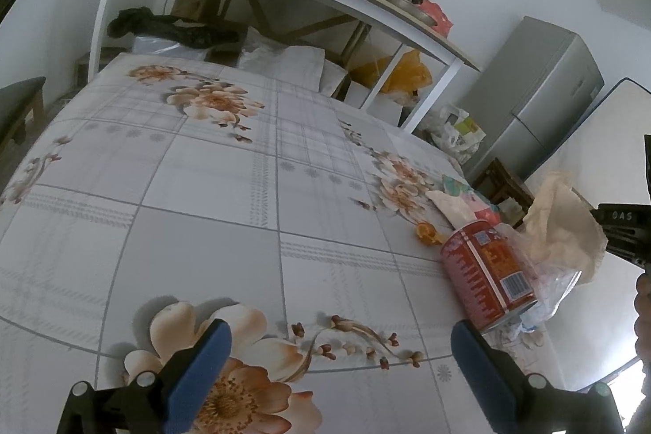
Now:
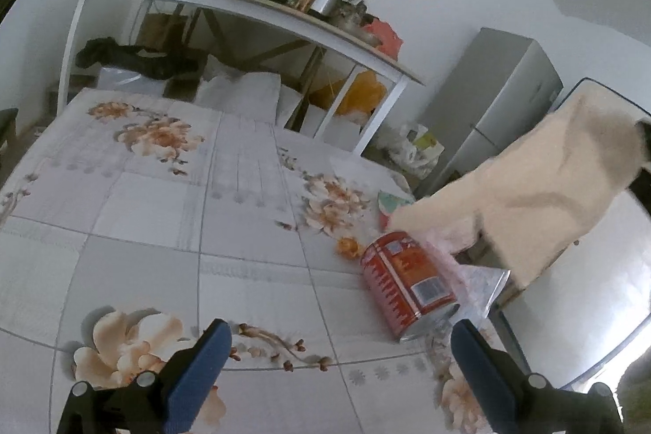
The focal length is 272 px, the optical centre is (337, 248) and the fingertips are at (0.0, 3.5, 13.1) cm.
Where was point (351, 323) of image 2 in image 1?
[437, 315]
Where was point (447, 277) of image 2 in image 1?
[526, 272]
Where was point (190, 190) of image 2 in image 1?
[257, 158]
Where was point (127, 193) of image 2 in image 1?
[183, 159]
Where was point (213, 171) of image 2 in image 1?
[280, 140]
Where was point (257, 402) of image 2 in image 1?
[354, 406]
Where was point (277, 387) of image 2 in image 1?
[373, 389]
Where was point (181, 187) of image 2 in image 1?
[246, 155]
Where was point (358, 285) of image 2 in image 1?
[439, 274]
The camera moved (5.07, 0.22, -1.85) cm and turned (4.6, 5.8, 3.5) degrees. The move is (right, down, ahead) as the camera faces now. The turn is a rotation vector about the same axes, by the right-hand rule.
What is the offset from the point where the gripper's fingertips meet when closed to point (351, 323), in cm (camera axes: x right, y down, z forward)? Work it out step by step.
Match in image 1: (437, 315)
Lens distortion: too large to triangulate
Depth: about 22.8 cm
Right of the camera: about 1.2 cm
Down from the camera: about 6.5 cm
Offset = (right, down, depth) - fingertips = (1.2, 6.5, 22.8) - (0.0, 3.5, 13.1) = (1.2, 3.0, 9.7) cm
If I closed now, would that point be between the fingertips? no
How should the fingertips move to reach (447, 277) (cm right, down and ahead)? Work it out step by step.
Match in image 1: (526, 272)
Lens distortion: too large to triangulate
Depth: about 24.3 cm
Right of the camera: about 10.5 cm
Down from the camera: about 2.8 cm
Offset = (right, down, depth) - fingertips = (10.5, 2.8, 24.3) - (0.0, 3.5, 13.1) = (10.5, -0.7, 11.2) cm
If I closed now, would that point be between the fingertips? no
